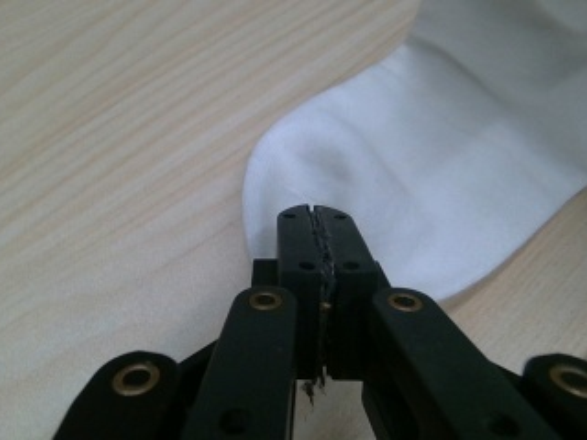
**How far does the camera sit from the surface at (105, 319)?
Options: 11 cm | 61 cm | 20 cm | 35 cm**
11 cm

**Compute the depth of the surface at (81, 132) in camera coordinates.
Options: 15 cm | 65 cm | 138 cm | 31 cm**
15 cm

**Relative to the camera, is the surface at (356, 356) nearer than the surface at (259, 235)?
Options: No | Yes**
Yes

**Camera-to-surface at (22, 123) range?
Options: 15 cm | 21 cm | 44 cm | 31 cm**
15 cm

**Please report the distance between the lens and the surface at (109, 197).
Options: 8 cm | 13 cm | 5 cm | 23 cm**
13 cm

